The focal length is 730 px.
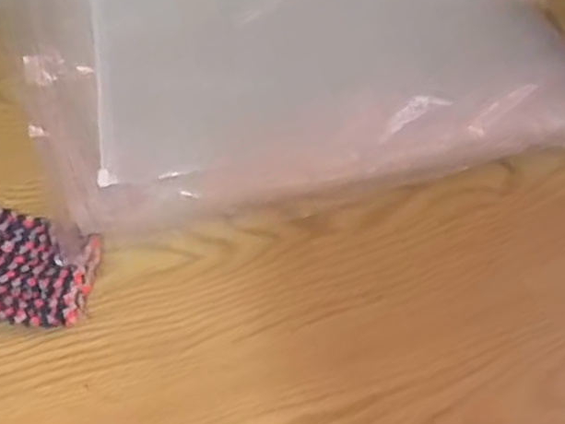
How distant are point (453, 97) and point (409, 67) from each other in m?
0.06

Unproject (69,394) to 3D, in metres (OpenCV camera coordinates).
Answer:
(-0.125, 0.108, 0.421)

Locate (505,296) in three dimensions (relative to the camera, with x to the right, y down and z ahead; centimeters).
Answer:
(14.1, 5.4, 48.1)

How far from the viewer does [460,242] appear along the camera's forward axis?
1.679ft

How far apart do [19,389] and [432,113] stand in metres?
0.34

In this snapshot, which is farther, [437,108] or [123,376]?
[437,108]

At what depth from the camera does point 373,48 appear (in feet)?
2.01

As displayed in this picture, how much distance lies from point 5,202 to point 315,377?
25.1 cm

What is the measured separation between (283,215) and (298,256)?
0.03 m

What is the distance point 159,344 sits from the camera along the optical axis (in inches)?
17.84

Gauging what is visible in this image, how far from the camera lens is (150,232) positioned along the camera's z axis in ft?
1.61

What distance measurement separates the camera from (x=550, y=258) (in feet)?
1.62

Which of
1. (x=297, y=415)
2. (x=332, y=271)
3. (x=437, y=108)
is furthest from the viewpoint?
(x=437, y=108)

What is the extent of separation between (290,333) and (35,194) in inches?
8.19

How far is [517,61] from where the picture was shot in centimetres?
56.6

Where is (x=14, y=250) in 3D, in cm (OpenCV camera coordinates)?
(-17.8, 2.5, 47.3)

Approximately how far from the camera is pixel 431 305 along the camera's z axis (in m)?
0.48

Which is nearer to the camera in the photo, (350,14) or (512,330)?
(512,330)

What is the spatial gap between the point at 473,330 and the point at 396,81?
0.21 meters

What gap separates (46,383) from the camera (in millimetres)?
423

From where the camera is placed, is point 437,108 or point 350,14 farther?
point 350,14

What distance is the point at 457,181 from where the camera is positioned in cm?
55.3

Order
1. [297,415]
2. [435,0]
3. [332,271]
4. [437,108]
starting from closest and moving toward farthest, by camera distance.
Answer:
[297,415], [332,271], [437,108], [435,0]
